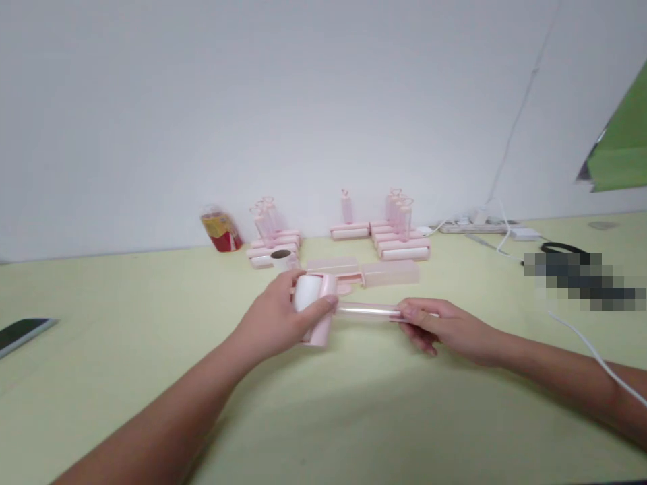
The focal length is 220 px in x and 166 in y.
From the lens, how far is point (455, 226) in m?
0.612

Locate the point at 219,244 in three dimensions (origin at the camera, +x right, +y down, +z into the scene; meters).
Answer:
(-0.300, 0.010, 0.672)

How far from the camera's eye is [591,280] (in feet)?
1.543

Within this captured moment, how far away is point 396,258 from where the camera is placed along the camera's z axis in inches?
19.00

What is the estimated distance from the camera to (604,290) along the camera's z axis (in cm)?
45.7

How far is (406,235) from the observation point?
488 millimetres

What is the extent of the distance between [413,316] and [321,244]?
68.9 cm

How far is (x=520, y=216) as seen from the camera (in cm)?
59.1

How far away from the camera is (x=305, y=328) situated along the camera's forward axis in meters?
0.243

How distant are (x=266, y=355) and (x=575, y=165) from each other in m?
0.911

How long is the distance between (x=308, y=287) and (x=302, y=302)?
0.027 metres

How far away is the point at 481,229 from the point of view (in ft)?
1.947

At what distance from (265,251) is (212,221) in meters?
0.208

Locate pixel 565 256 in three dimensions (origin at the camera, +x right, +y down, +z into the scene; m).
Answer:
(0.639, 0.048, 0.524)

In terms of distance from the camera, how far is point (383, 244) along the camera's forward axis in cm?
49.2

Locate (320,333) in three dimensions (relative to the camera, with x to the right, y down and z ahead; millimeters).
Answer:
(-3, 146, 264)

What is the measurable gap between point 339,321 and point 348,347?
52 mm
